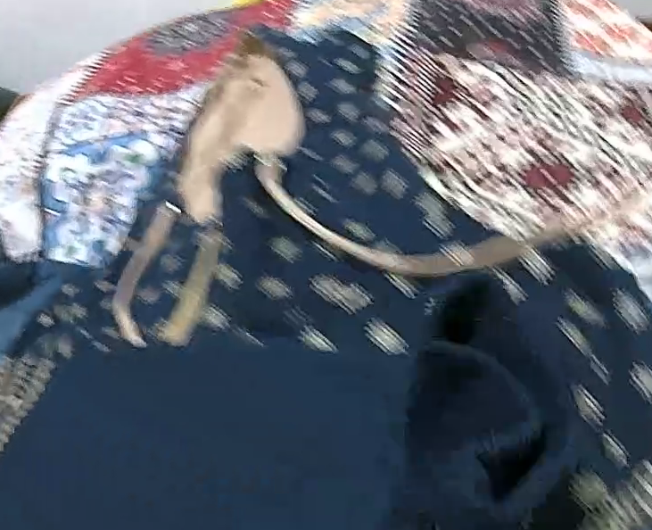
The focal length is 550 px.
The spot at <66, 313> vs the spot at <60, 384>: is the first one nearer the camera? No.
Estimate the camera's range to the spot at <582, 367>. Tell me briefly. Its depth is about 151 mm.
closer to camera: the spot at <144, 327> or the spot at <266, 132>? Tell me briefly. Closer: the spot at <144, 327>
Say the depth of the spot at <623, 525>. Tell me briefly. The depth is 122 mm.
